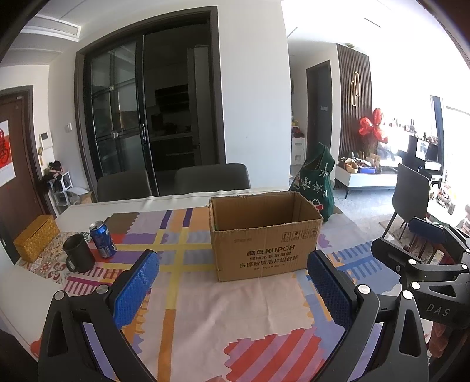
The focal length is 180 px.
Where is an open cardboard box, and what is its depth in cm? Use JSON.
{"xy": [264, 235], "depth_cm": 33.2}
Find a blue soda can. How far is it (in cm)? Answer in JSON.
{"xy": [102, 239], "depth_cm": 42.0}
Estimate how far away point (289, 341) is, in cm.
24.3
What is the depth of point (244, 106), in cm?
134.6
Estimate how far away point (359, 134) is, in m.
2.109
